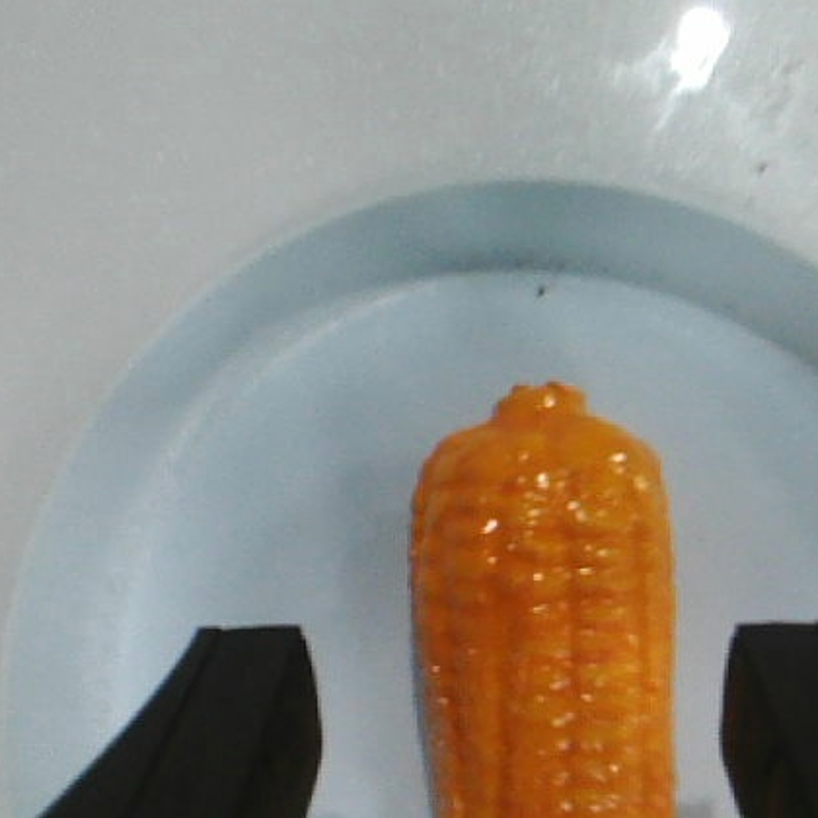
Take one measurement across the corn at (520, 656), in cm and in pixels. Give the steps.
Actual span ≈ 4.2 cm
Edges: (417, 656), (672, 656)
Apparent span = 672 − 417 = 255 px
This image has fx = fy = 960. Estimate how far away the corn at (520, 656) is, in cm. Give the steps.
Distance = focal length × actual span ÷ apparent span = 960 × 4.2 ÷ 255 = 15.8 cm
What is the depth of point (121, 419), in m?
0.196
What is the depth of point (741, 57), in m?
0.193
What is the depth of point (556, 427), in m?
0.157
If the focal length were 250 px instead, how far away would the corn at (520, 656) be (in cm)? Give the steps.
Distance = focal length × actual span ÷ apparent span = 250 × 4.2 ÷ 255 = 4.1 cm
